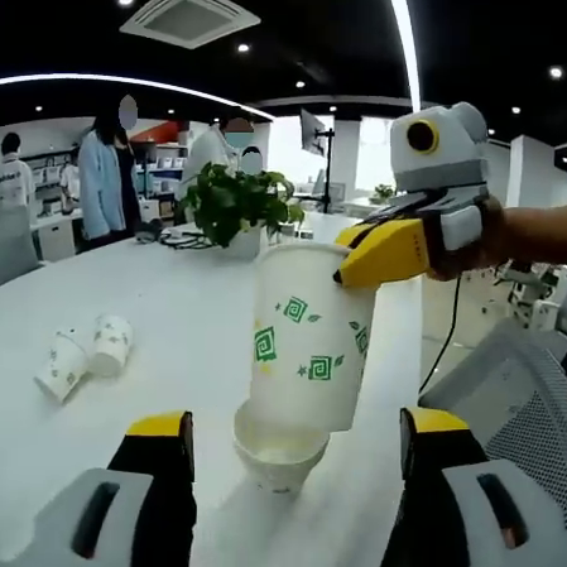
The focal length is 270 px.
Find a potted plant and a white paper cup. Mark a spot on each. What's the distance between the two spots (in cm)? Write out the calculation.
Potted plant: at (232, 205), depth ~ 69.5 cm
White paper cup: at (311, 322), depth ~ 11.8 cm
Offset across the image ~ 29.8 cm
Depth offset = 69.5 - 11.8 = 57.7 cm
Distance = sqrt(offset across the image**2 + depth offset**2) = sqrt(29.8**2 + 57.7**2) = 64.9 cm
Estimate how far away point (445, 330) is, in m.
2.035
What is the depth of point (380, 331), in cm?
50.2
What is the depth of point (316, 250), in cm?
12.0
